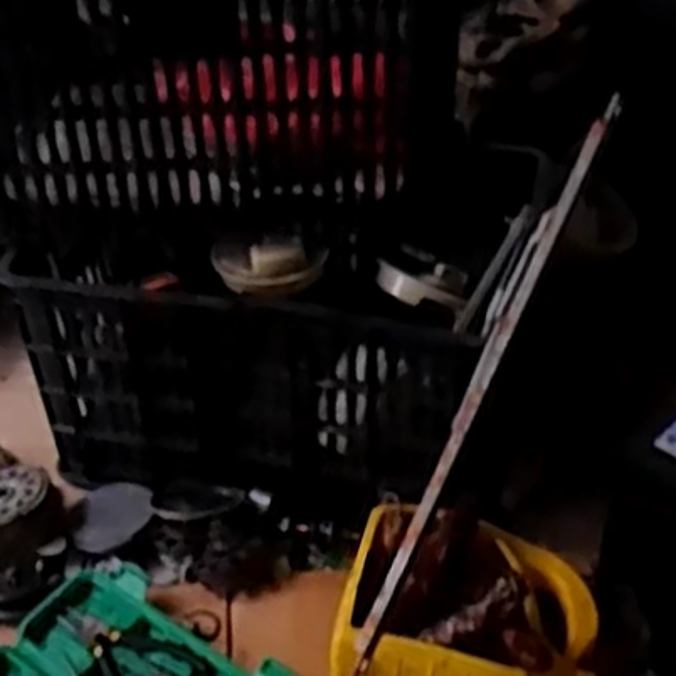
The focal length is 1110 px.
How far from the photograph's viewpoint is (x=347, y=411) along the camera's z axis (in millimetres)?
1082

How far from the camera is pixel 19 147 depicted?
3.484ft

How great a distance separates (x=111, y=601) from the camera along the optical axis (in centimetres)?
107.2

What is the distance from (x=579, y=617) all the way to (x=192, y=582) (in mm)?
379

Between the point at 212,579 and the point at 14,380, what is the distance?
0.459 meters

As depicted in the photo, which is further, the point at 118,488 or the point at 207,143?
the point at 118,488

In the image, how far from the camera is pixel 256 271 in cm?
112.1

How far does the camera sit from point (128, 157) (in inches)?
42.00

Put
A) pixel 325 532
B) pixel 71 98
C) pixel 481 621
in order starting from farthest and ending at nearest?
pixel 325 532
pixel 71 98
pixel 481 621

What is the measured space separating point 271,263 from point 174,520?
11.06 inches

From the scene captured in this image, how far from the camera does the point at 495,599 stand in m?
0.933

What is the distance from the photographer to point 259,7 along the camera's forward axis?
969 mm

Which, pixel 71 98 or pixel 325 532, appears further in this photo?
pixel 325 532

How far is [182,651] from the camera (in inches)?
40.58

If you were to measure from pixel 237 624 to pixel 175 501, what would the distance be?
141 mm

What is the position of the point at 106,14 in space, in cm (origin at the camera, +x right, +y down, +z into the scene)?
(-20.7, -28.9, 98.7)

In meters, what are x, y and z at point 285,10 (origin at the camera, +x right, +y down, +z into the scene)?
(-0.047, -0.287, 0.971)

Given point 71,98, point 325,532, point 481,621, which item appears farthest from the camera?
point 325,532

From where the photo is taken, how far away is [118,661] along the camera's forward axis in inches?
40.22

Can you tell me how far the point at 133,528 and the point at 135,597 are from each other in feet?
0.311

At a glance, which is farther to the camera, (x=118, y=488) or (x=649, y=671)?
(x=118, y=488)

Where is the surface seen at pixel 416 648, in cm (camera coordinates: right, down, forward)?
(6.6, 26.1, 92.8)

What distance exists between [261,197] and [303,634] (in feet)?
1.405
